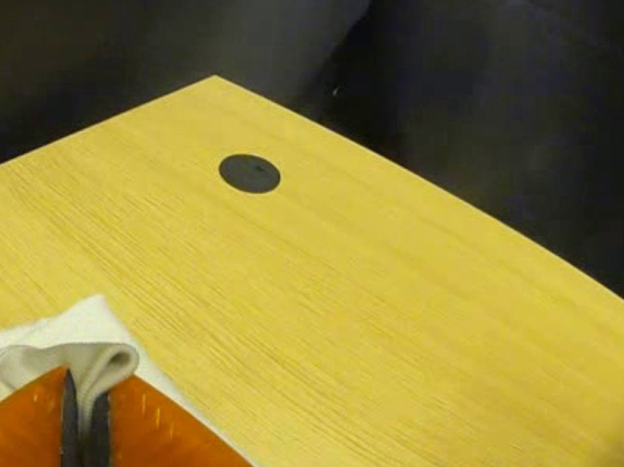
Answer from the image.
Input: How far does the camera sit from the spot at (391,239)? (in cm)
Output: 40 cm.
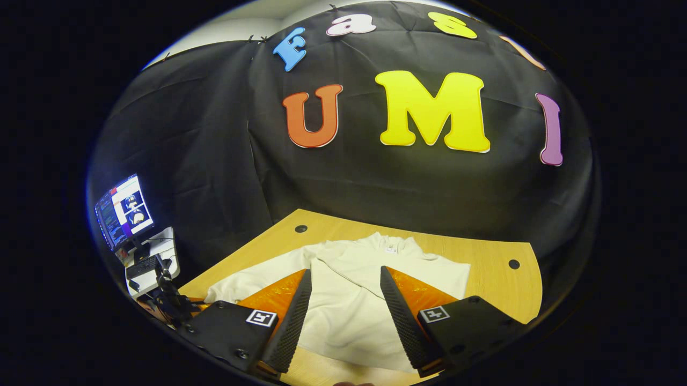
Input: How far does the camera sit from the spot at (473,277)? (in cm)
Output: 34 cm.
